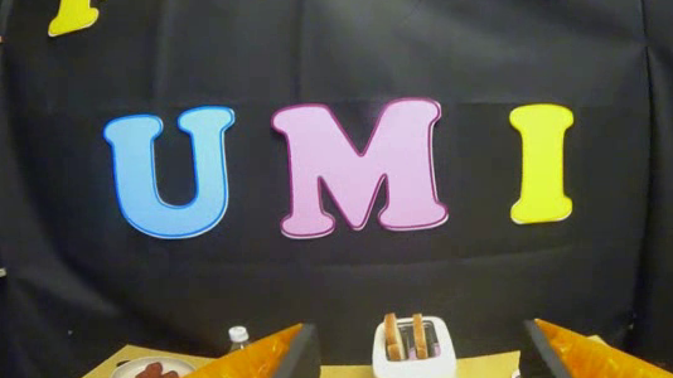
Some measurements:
<question>Give me the range from the camera to the toaster @ (415, 376).</question>
<answer>roughly 50.9 centimetres</answer>
<question>Give me the range from the camera to the point at (398, 340).</question>
<answer>roughly 59.2 centimetres</answer>
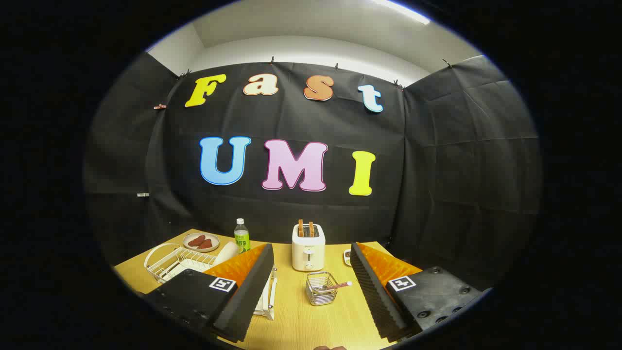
<question>Give me the range from the camera to the toaster @ (308, 252).</question>
<answer>roughly 48.9 centimetres</answer>
<question>Give me the range from the camera to the point at (377, 82).</question>
<answer>roughly 98.2 centimetres</answer>
